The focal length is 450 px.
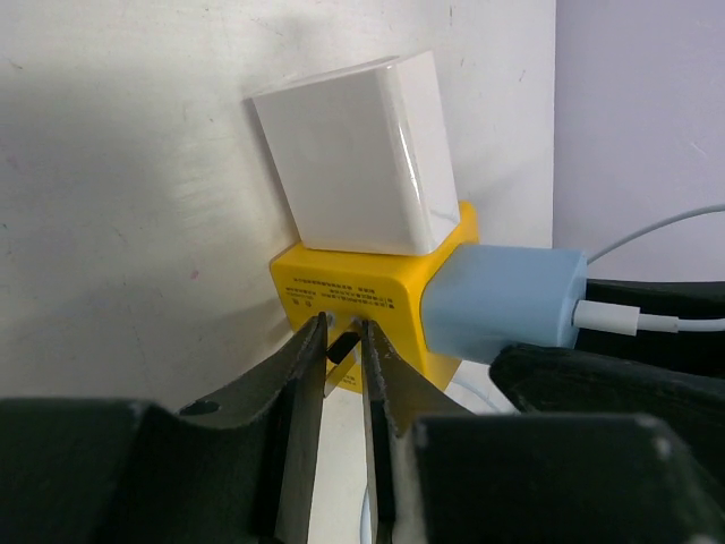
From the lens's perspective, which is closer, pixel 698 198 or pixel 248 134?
pixel 248 134

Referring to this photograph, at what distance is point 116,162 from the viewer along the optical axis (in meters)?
0.117

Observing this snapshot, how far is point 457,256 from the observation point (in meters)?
0.154

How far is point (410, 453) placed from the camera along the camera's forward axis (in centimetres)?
3.6

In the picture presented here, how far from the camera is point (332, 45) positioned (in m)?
0.182

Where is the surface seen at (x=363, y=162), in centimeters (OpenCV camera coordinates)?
(0.1, -3.4, 13.3)

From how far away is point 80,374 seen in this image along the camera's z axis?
116 millimetres

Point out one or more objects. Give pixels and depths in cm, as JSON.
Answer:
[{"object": "yellow cube adapter", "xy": [352, 299], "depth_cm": 15.1}, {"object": "white charger", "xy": [357, 153], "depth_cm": 13.2}, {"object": "light-blue plug", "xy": [504, 299], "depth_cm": 13.1}]

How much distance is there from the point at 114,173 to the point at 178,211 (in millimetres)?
21

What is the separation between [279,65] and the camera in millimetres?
160

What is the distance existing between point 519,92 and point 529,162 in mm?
73

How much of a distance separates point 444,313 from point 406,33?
0.532 feet

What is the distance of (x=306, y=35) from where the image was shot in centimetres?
16.9

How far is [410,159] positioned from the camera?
0.128 meters

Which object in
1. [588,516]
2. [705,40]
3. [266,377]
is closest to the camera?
[588,516]

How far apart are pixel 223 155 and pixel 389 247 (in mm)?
62

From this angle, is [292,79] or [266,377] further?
[292,79]

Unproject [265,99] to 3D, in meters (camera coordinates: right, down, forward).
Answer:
(-0.031, -0.056, 0.142)
